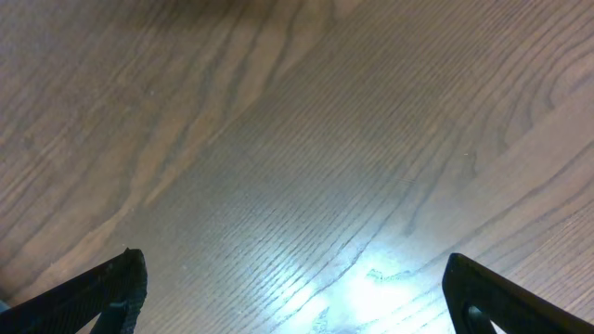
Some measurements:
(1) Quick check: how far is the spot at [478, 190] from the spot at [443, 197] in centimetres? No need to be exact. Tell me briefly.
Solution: 3 cm
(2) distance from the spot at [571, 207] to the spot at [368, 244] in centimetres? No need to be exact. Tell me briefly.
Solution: 19 cm or so.
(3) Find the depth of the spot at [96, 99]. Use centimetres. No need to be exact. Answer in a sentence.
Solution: The spot at [96, 99] sits about 24 cm away.
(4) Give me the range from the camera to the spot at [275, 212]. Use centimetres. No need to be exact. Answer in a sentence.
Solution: The spot at [275, 212] sits about 26 cm away.
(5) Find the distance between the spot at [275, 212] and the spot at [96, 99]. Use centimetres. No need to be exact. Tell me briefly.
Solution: About 17 cm, straight-line.
